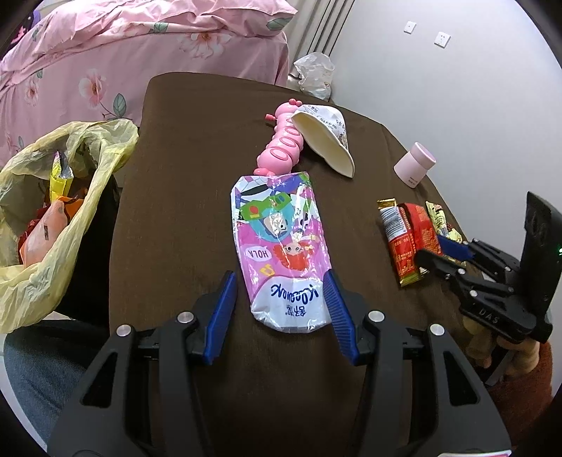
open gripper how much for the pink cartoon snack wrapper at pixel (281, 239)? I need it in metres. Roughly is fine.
0.06 metres
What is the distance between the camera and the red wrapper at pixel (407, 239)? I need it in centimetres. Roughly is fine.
18 centimetres
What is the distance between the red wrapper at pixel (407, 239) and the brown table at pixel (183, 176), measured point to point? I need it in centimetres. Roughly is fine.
21 centimetres
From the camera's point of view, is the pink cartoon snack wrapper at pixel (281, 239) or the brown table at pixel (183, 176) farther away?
the brown table
